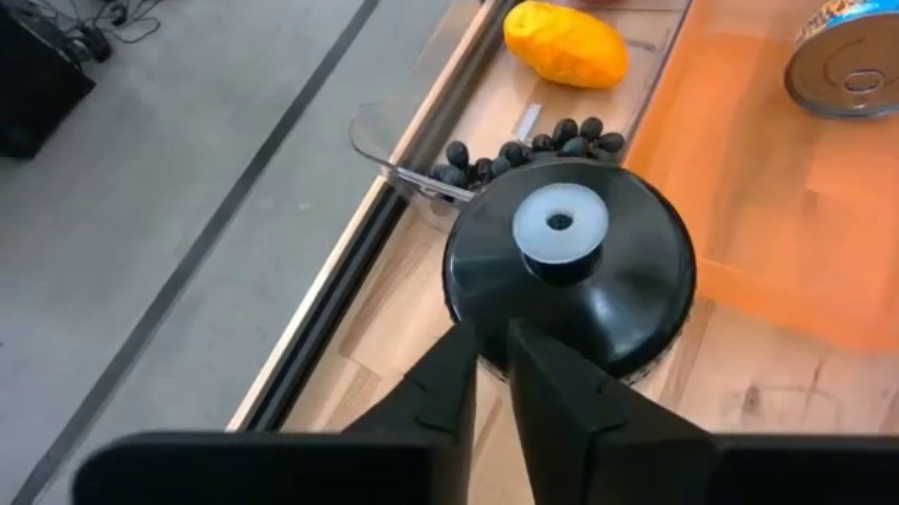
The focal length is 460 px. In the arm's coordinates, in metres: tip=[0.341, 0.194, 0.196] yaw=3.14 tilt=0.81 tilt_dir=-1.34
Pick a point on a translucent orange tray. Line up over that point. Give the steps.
Translucent orange tray: pixel (787, 240)
Where the gripper would land: (495, 336)
Offset right in the picture ≈ 0.169 m
Offset up in the picture ≈ 0.109 m
Picture right, in the arm's axes = (cos(yaw), sin(yaw)) = (cos(3.14), sin(3.14)) = (-1.000, 0.002)
Picture up, in the arm's axes = (-sin(yaw), cos(yaw)) = (-0.002, -1.000)
Move = offset right × picture right + offset up × picture up = 0.169 × (-1.000, 0.002) + 0.109 × (-0.002, -1.000) = (-0.169, -0.109) m
New position = tip + move = (0.341, 0.194) + (-0.169, -0.109) = (0.172, 0.085) m
Distance to move = √((-0.169)² + (-0.109)²) = 0.201 m
Lined up before the move (within 0.02 m)? 0.201 ≥ 0.02, so no
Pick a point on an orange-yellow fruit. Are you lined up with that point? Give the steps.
Orange-yellow fruit: pixel (565, 41)
Where the gripper would land: (495, 336)
Offset right in the picture ≈ 0.041 m
Offset up in the picture ≈ 0.276 m
Picture right, in the arm's axes = (cos(yaw), sin(yaw)) = (cos(3.14), sin(3.14)) = (-1.000, 0.002)
Picture up, in the arm's axes = (-sin(yaw), cos(yaw)) = (-0.002, -1.000)
Move = offset right × picture right + offset up × picture up = 0.041 × (-1.000, 0.002) + 0.276 × (-0.002, -1.000) = (-0.042, -0.276) m
New position = tip + move = (0.341, 0.194) + (-0.042, -0.276) = (0.299, -0.082) m
Distance to move = √((-0.042)² + (-0.276)²) = 0.279 m
Lined up (within 0.02 m)? 0.279 ≥ 0.02, so no
